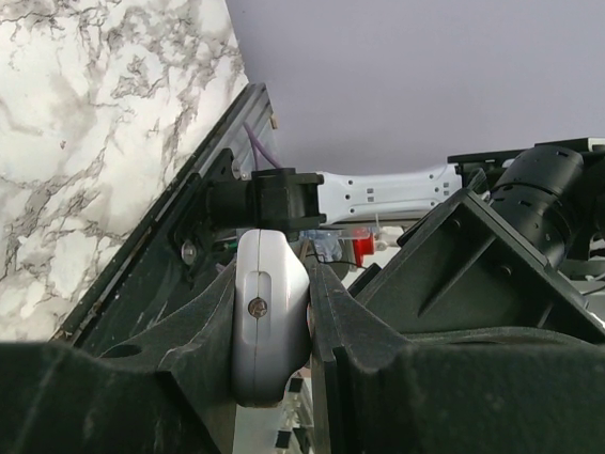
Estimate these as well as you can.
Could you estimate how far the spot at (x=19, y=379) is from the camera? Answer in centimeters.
3.2 cm.
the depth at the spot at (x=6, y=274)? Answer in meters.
0.281 m.
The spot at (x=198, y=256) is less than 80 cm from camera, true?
Yes.
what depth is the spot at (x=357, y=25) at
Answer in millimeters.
648 mm.
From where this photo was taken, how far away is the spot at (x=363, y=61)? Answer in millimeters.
685 mm.
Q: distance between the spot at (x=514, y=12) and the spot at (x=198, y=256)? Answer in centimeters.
56.8 cm.
